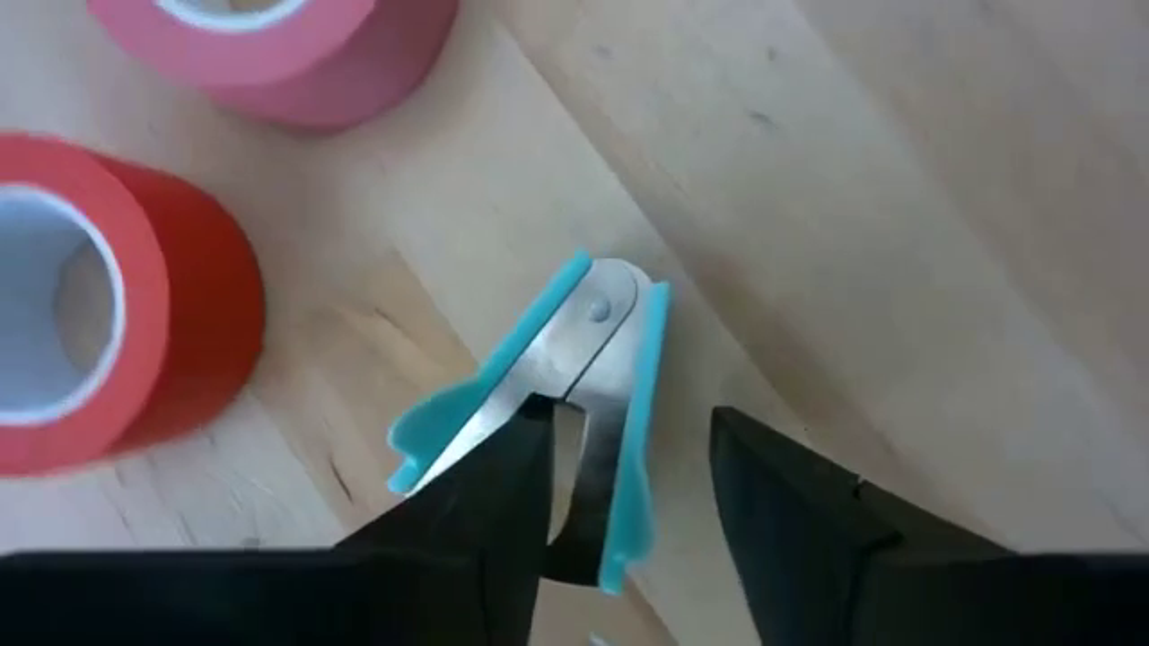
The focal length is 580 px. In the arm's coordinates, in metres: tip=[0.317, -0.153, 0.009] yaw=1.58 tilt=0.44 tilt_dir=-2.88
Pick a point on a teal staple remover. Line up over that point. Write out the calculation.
Teal staple remover: at (577, 357)
Going straight down, the gripper lands at: (633, 430)
Gap right in the image ≈ -0.009 m
Gap up in the image ≈ 0.013 m
Image right, in the arm's axes = (cos(yaw), sin(yaw)) = (cos(1.58), sin(1.58)) = (-0.009, 1.000)
Image up, in the arm's axes = (-sin(yaw), cos(yaw)) = (-1.000, -0.009)
Move = gap right × image right + gap up × image up = -0.009 × (-0.009, 1.000) + 0.013 × (-1.000, -0.009) = (-0.013, -0.009) m
New position = tip + move = (0.317, -0.153) + (-0.013, -0.009) = (0.304, -0.162) m
Length of the move = √((-0.013)² + (-0.009)²) = 0.016 m
Lined up to begin with (within 0.02 m)? 0.016 < 0.02, so yes
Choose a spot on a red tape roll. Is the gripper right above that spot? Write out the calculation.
Red tape roll: at (81, 198)
Going straight down, the gripper lands at: (633, 430)
Gap right in the image ≈ -0.095 m
Gap up in the image ≈ 0.042 m
Image right, in the arm's axes = (cos(yaw), sin(yaw)) = (cos(1.58), sin(1.58)) = (-0.009, 1.000)
Image up, in the arm's axes = (-sin(yaw), cos(yaw)) = (-1.000, -0.009)
Move = gap right × image right + gap up × image up = -0.095 × (-0.009, 1.000) + 0.042 × (-1.000, -0.009) = (-0.041, -0.095) m
New position = tip + move = (0.317, -0.153) + (-0.041, -0.095) = (0.276, -0.248) m
Length of the move = √((-0.041)² + (-0.095)²) = 0.103 m
Lined up (within 0.02 m)? 0.103 ≥ 0.02, so no
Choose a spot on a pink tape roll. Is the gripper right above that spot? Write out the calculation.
Pink tape roll: at (309, 63)
Going straight down, the gripper lands at: (633, 430)
Gap right in the image ≈ -0.052 m
Gap up in the image ≈ 0.062 m
Image right, in the arm's axes = (cos(yaw), sin(yaw)) = (cos(1.58), sin(1.58)) = (-0.009, 1.000)
Image up, in the arm's axes = (-sin(yaw), cos(yaw)) = (-1.000, -0.009)
Move = gap right × image right + gap up × image up = -0.052 × (-0.009, 1.000) + 0.062 × (-1.000, -0.009) = (-0.062, -0.053) m
New position = tip + move = (0.317, -0.153) + (-0.062, -0.053) = (0.255, -0.206) m
Length of the move = √((-0.062)² + (-0.053)²) = 0.082 m
Lined up (within 0.02 m)? 0.082 ≥ 0.02, so no
